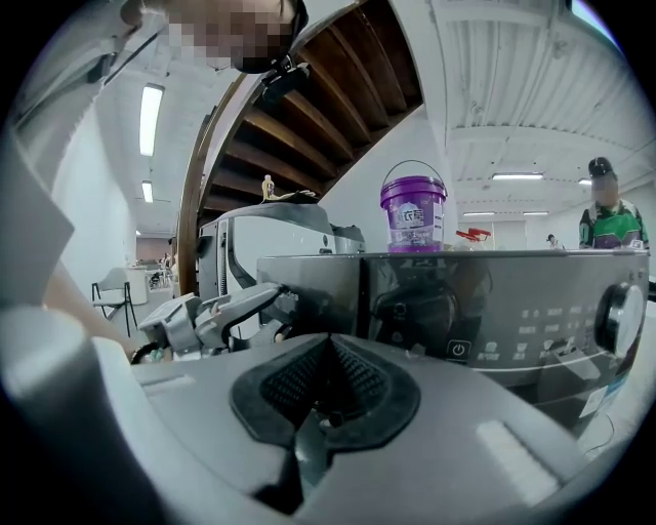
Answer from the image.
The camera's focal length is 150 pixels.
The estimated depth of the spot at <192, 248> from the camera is 42.0 inches.
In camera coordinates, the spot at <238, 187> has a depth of 46.5 inches.
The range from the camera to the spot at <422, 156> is 49.9 inches.
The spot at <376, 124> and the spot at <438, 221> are 67.9 inches apart.
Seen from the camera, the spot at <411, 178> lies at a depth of 11.6 inches.
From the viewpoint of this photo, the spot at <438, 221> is 11.5 inches away.
